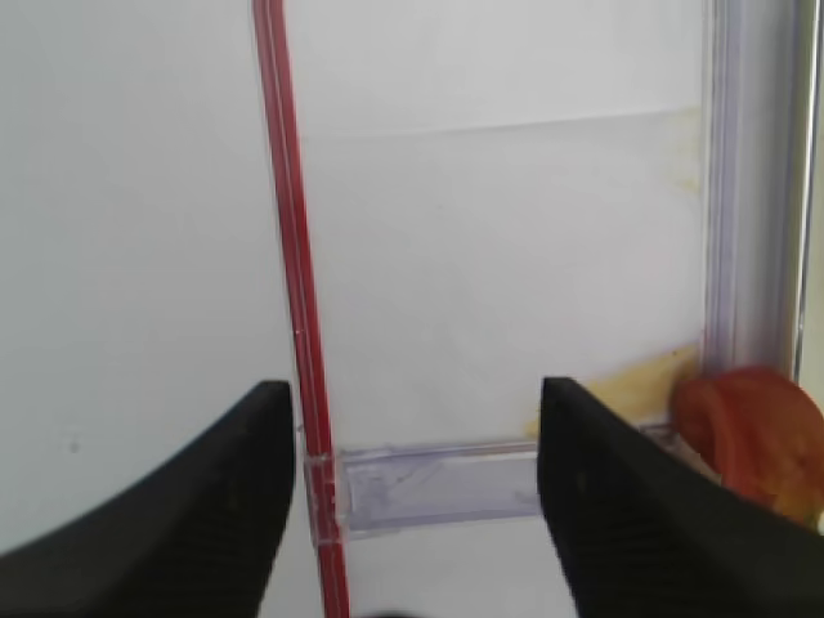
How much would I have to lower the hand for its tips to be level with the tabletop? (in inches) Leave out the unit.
5.2
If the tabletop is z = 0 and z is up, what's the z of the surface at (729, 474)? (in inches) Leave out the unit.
1.7
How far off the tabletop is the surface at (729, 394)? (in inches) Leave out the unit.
1.2
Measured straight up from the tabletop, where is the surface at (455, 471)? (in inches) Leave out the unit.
0.0
